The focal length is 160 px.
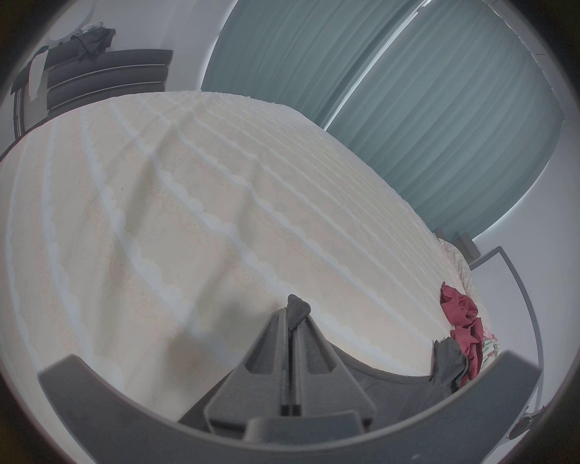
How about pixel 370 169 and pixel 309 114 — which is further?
pixel 309 114

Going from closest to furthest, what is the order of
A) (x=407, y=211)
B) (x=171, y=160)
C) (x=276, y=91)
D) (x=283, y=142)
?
(x=171, y=160) → (x=283, y=142) → (x=407, y=211) → (x=276, y=91)

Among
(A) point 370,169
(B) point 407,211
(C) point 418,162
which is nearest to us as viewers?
(B) point 407,211

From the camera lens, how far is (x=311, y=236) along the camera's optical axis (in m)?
0.215

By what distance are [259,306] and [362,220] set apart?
0.977 ft

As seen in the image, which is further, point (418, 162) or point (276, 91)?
point (276, 91)

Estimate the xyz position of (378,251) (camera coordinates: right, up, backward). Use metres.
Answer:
(0.180, -0.039, -0.288)

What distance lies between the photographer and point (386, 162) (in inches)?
43.94

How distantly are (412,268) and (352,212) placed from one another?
0.231 meters

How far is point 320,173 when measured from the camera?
36.9cm

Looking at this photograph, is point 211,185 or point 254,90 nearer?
point 211,185

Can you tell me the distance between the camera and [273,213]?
20.5 centimetres

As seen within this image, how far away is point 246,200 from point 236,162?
0.297ft

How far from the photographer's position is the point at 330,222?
0.848 feet

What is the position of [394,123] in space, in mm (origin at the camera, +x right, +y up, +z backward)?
(825, 849, -922)

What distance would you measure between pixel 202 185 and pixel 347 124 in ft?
4.472

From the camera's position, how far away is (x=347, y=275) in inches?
8.10

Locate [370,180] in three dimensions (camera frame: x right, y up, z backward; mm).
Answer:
(363, 232, -635)

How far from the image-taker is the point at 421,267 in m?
0.385

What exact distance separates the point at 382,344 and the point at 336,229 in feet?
0.613

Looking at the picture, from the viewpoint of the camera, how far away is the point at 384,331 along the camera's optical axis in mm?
176

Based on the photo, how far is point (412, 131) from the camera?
0.890m

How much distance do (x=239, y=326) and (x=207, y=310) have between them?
2.8 centimetres
